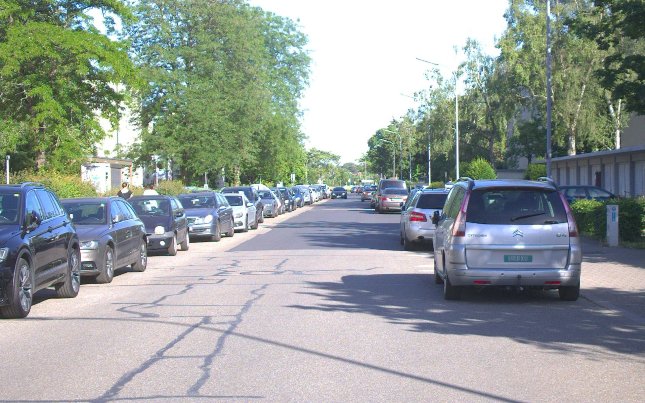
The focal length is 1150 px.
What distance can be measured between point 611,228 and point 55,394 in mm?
22523

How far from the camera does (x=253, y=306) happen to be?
567 inches

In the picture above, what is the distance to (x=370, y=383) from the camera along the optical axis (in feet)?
28.9

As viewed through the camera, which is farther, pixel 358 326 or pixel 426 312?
pixel 426 312

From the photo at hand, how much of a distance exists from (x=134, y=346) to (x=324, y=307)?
12.9 ft

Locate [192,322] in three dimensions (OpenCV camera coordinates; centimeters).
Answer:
(-143, 138, 1287)

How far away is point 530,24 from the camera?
67.3m

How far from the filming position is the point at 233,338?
37.9 feet

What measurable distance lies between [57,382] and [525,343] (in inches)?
184

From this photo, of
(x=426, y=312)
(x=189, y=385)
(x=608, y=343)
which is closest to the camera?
(x=189, y=385)

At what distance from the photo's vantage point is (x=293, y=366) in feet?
31.4

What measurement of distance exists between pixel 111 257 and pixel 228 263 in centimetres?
485

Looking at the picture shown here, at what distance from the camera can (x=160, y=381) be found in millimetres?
8854

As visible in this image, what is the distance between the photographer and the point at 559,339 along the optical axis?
1142 cm

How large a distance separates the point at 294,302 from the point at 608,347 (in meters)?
5.07

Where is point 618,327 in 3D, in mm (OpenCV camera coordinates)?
(3234, 1400, 12475)

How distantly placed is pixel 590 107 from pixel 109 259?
53616 millimetres

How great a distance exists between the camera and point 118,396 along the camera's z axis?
819 centimetres

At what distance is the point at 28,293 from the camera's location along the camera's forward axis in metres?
13.5

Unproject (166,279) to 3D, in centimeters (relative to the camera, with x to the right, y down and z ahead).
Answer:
(-261, 138, 1949)

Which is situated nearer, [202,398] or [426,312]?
[202,398]

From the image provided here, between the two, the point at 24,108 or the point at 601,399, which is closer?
the point at 601,399

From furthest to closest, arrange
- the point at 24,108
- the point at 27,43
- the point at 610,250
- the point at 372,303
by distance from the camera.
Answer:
the point at 24,108
the point at 27,43
the point at 610,250
the point at 372,303
